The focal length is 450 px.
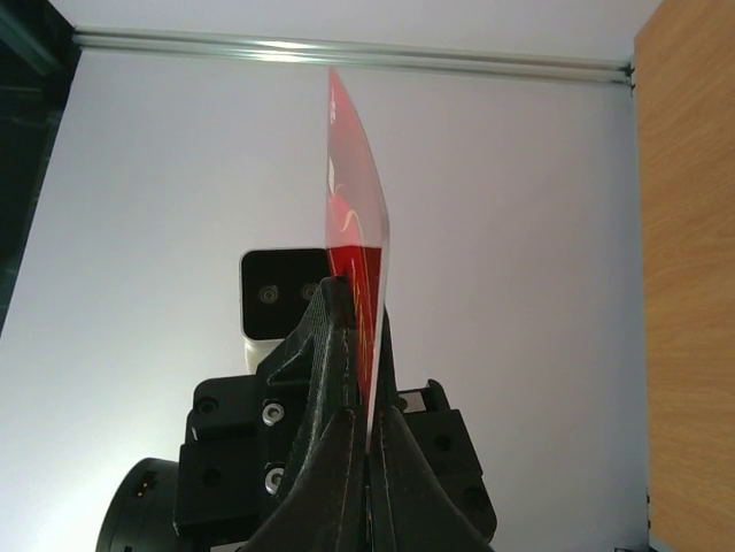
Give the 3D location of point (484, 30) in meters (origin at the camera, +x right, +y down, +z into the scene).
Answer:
(0.188, -0.380, 0.703)

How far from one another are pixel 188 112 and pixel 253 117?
0.11 metres

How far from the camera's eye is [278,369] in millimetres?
142

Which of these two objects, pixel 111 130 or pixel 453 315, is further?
pixel 111 130

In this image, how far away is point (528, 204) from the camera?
0.71 m

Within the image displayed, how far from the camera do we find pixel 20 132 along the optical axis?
29.42 inches

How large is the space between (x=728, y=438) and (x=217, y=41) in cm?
87.7

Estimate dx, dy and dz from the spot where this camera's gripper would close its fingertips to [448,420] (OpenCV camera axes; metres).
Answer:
(0.032, 0.023, 0.078)

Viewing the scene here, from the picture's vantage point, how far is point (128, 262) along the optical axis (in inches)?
27.27

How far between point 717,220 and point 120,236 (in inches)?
31.12

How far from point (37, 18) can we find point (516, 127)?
0.81 meters

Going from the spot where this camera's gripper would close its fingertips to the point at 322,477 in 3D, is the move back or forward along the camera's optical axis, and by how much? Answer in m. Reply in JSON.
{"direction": "back", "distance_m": 0.030}

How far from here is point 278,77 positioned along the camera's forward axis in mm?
759

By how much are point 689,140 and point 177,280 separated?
27.95 inches

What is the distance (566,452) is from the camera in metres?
0.63

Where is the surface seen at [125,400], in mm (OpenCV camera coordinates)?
(-346, 186, 651)

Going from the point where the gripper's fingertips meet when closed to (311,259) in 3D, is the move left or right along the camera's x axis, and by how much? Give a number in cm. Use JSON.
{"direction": "left", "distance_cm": 2.5}

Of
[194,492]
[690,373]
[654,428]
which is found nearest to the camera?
[194,492]

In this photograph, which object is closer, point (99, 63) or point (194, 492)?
point (194, 492)

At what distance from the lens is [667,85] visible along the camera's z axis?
58.8cm

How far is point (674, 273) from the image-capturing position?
1.766 feet

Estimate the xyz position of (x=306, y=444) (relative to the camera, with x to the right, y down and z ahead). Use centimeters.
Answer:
(-1.3, 3.9, 10.4)

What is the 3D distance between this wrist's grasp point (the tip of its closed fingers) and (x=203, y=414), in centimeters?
8.1

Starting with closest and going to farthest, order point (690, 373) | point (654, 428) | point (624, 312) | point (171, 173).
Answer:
1. point (690, 373)
2. point (654, 428)
3. point (624, 312)
4. point (171, 173)

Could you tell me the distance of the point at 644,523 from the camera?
605 millimetres

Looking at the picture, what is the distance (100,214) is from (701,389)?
2.755 feet

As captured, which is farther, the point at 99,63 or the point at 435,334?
the point at 99,63
